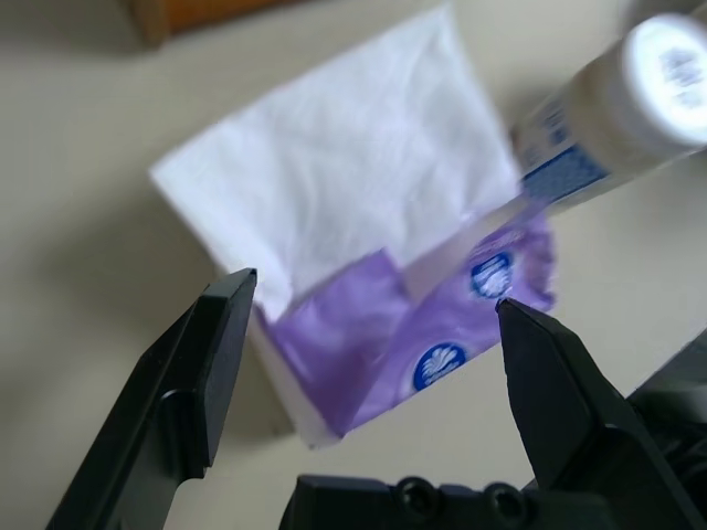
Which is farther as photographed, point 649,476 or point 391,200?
point 391,200

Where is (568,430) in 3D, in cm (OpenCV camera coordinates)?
(3.8, 2.9, 7.6)

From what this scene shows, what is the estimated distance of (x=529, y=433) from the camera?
9.0 cm

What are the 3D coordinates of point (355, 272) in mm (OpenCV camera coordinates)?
(1, 2, 163)

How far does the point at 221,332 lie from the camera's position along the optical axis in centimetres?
7.9

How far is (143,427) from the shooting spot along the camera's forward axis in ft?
0.203

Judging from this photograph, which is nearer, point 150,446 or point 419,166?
point 150,446

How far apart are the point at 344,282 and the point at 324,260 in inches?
0.45

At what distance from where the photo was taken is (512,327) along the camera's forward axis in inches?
4.18

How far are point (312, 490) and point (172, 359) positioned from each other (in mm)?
31

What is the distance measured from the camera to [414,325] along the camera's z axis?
0.530 ft

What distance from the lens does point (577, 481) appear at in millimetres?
75

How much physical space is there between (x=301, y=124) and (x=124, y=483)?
131mm

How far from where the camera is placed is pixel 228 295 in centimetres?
8.9

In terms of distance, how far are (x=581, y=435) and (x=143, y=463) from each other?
68 millimetres

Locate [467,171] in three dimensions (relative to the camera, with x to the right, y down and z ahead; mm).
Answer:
(47, -39, 180)

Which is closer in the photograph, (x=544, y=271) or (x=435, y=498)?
(x=435, y=498)

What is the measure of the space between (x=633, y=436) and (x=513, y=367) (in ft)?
0.118

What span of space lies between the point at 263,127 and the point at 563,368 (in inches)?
4.92

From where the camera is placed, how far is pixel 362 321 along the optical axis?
160mm

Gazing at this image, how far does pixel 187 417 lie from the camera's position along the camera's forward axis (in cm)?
7.0
